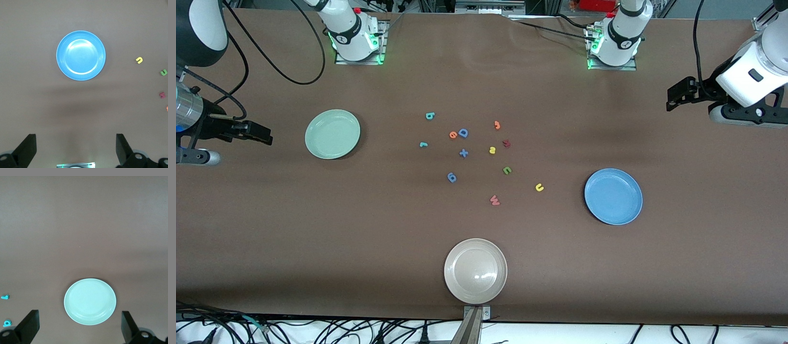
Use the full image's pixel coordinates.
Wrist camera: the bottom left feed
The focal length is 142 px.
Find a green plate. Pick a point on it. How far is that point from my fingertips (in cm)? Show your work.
Where the fingertips would meet: pixel (81, 314), depth ≈ 16.4 cm
Green plate: pixel (90, 301), depth ≈ 55.8 cm
Ahead = object depth − fingertip depth = 55.8 − 16.4 = 39.4 cm
Right of the fingertips ≈ 0.9 cm
Down from the fingertips ≈ 9.3 cm
Total distance = √(ahead² + right² + down²) = √(39.4² + 0.9² + 9.3²) = 40.5 cm
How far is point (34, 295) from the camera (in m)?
0.549
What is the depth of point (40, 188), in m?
0.456
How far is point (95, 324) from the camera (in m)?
0.591
